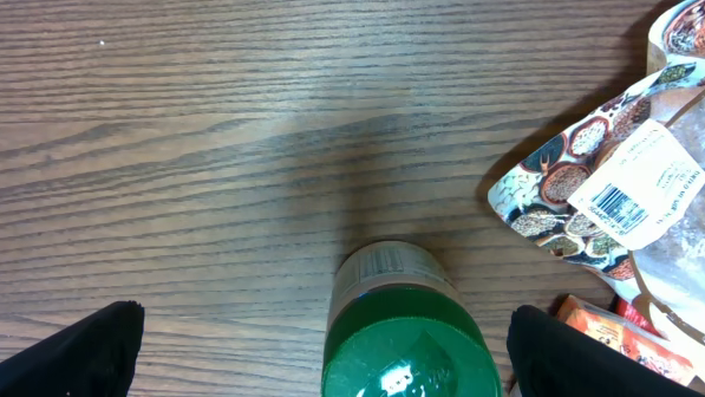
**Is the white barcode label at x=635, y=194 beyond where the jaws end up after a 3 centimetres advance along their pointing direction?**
yep

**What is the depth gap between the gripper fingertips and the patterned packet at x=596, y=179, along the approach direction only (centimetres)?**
8.1 centimetres

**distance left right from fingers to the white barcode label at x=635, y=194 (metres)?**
0.133 metres to the right

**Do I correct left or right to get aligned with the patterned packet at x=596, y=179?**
right

